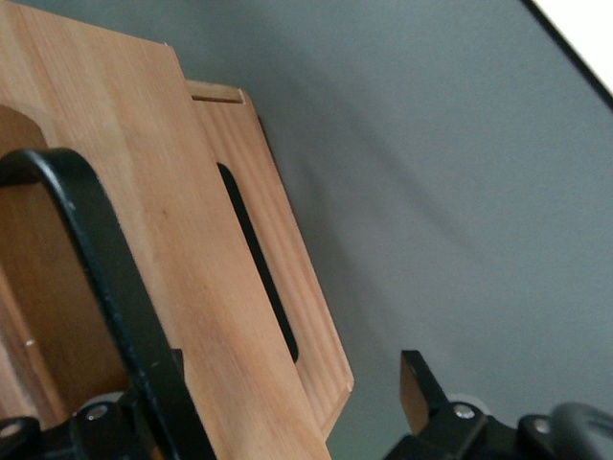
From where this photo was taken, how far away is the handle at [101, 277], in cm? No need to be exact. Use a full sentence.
Looking through the camera, the handle at [101, 277] is about 10 cm away.
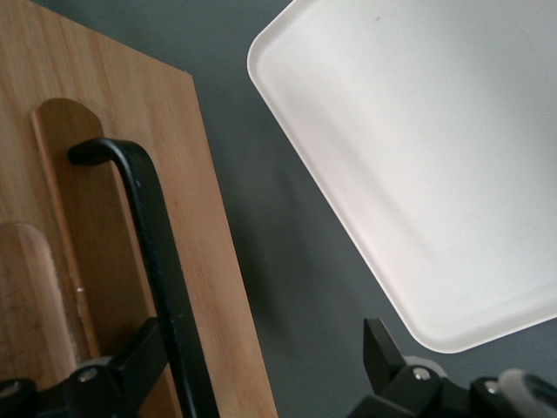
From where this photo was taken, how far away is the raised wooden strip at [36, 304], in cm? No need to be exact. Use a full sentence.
Looking through the camera, the raised wooden strip at [36, 304] is about 12 cm away.
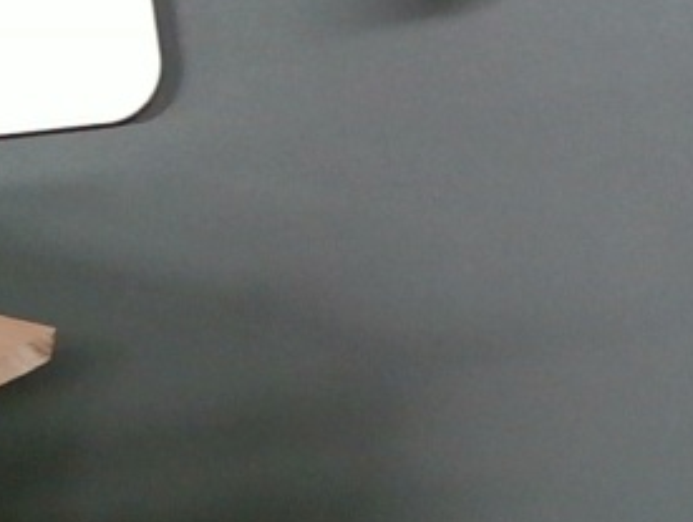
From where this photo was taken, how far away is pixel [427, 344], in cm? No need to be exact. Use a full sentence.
Looking through the camera, pixel [427, 344] is about 59 cm away.
